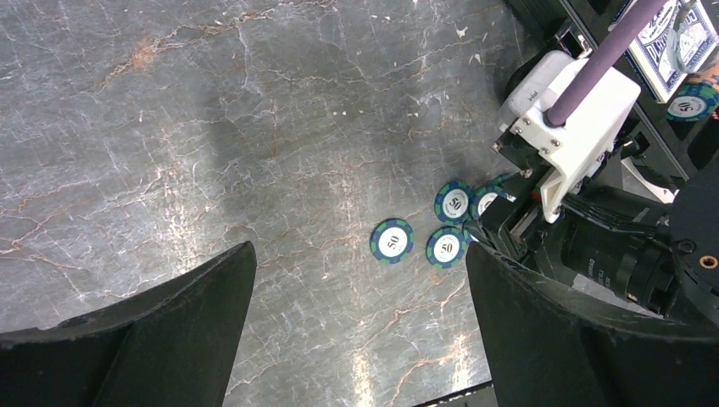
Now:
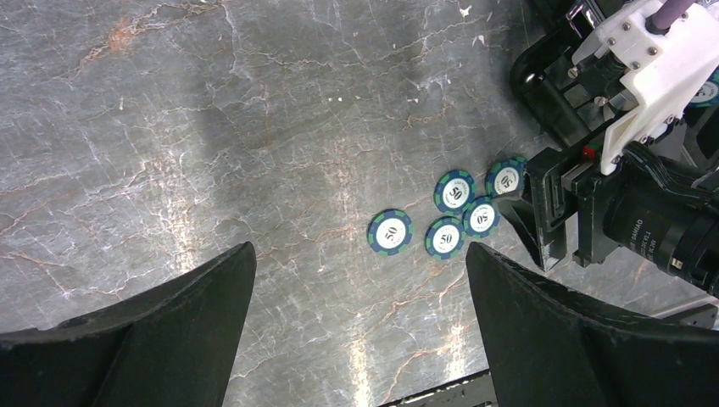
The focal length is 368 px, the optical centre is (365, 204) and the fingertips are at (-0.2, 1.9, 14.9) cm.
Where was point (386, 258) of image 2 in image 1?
[388, 266]
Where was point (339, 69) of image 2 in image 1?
[343, 85]
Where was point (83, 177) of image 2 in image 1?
[103, 184]
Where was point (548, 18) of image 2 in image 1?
[540, 38]
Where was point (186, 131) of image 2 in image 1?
[199, 142]
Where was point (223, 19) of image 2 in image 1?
[237, 40]
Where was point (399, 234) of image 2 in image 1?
[401, 243]
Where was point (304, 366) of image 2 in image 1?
[308, 374]
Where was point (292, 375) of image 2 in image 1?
[296, 382]
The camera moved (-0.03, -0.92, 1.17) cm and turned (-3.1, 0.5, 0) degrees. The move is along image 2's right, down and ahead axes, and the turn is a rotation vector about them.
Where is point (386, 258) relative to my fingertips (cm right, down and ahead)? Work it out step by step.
In image 1: (388, 266)
Lens distortion: small
Corrected for the turn = (388, 266) rotated by (3.1, -0.5, 0) degrees = (385, 246)
Parallax in y = 246 - 258 = -12 px
Pixels from centre = 246 - 204 = 42 px
Depth = (focal length * move down - pixels from centre * move ahead) / parallax = (368 * (-0.92) - 42 * 1.17) / (-12) = (-338.56 - 49.14) / (-12) = -387.7 / (-12) = 32.3 cm
Right of the camera = (x - centre x) * depth / focal length = (386 - 365) * 32.3 / 368 = 1.8 cm
Down from the camera = (y - centre y) * depth / focal length = (258 - 204) * 32.3 / 368 = 4.7 cm
From the fingertips = (right, down, depth) - fingertips = (1.8, 4.7, 32.3) - (-0.2, 1.9, 14.9) = (2.0, 2.8, 17.4) cm
Between the fingers? no
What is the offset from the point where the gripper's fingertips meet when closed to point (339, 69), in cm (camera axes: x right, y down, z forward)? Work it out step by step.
In image 1: (343, 85)
Lens distortion: small
Corrected for the turn = (343, 85) rotated by (3.1, -0.5, 0) degrees = (339, 63)
Parallax in y = 63 - 69 = -6 px, too small to triangulate
Depth by eye: about 25.7 cm
Right of the camera = (x - centre x) * depth / focal length = (339 - 365) * 25.7 / 368 = -1.8 cm
Down from the camera = (y - centre y) * depth / focal length = (69 - 204) * 25.7 / 368 = -9.4 cm
From the fingertips = (right, down, depth) - fingertips = (-1.8, -9.4, 25.7) - (-0.2, 1.9, 14.9) = (-1.6, -11.3, 10.8) cm
Between the fingers? no
